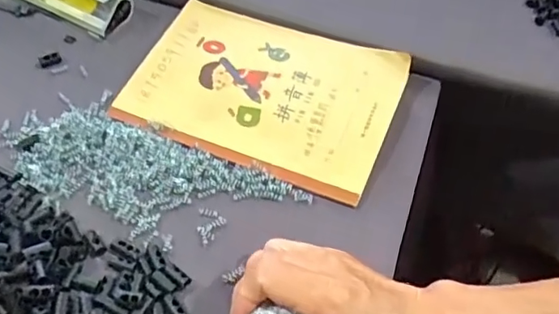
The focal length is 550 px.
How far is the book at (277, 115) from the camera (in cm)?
43.7
